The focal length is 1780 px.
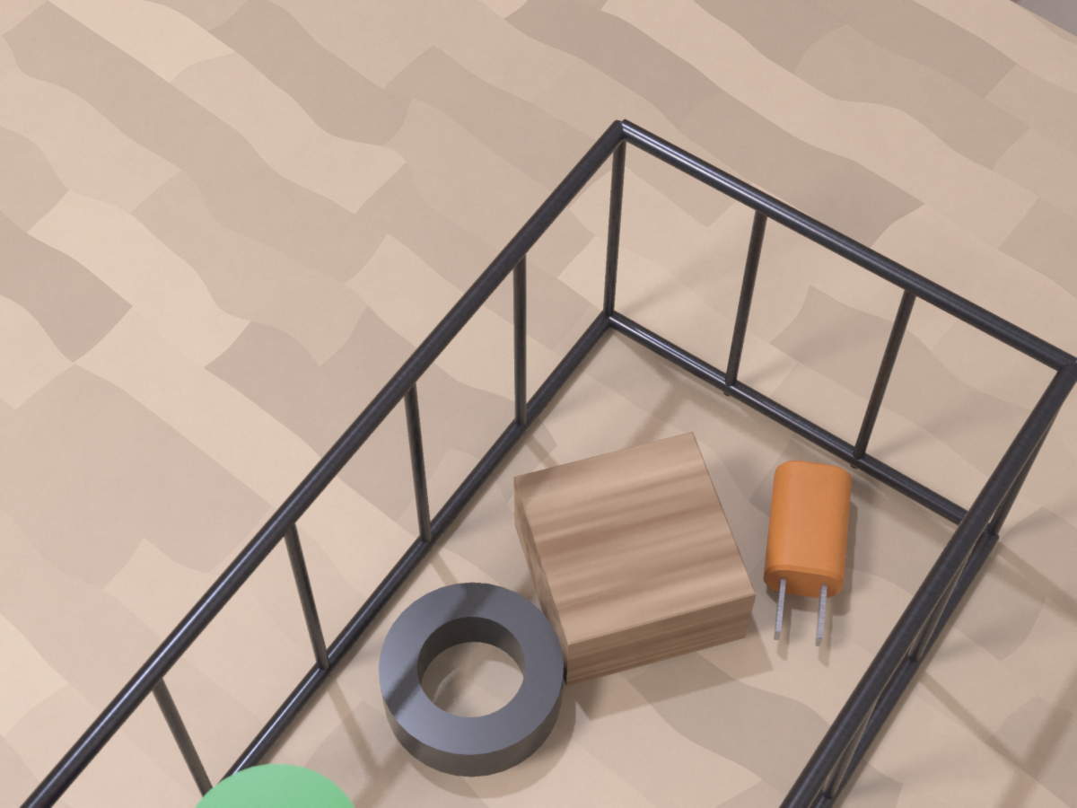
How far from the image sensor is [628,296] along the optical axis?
0.62m

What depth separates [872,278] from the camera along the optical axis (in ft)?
2.04

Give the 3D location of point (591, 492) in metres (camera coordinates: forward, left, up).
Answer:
(0.542, -0.016, -0.027)

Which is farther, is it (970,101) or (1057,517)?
(970,101)

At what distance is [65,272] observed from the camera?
62.3 cm

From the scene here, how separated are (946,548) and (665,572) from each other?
101 mm

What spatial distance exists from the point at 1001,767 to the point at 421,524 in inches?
7.45

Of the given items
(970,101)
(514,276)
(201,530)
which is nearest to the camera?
(514,276)

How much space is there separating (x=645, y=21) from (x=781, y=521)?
8.98 inches

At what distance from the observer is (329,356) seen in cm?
60.6

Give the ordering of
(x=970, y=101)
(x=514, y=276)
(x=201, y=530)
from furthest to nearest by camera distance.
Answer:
(x=970, y=101) > (x=201, y=530) > (x=514, y=276)

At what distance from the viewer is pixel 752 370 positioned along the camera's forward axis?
1.980ft

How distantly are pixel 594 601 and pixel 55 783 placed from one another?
17.0cm

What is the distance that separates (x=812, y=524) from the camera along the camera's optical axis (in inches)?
21.75

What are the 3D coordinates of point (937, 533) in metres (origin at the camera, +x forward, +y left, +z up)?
(0.572, -0.128, -0.042)

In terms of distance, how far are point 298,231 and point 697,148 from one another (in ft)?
0.49

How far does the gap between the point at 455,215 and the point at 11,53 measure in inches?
7.33

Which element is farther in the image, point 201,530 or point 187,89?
point 187,89

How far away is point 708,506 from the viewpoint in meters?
0.54

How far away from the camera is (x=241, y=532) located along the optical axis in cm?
57.1

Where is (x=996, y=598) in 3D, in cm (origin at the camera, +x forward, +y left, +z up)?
(56.0, -14.4, -6.1)

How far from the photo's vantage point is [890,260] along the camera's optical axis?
497mm
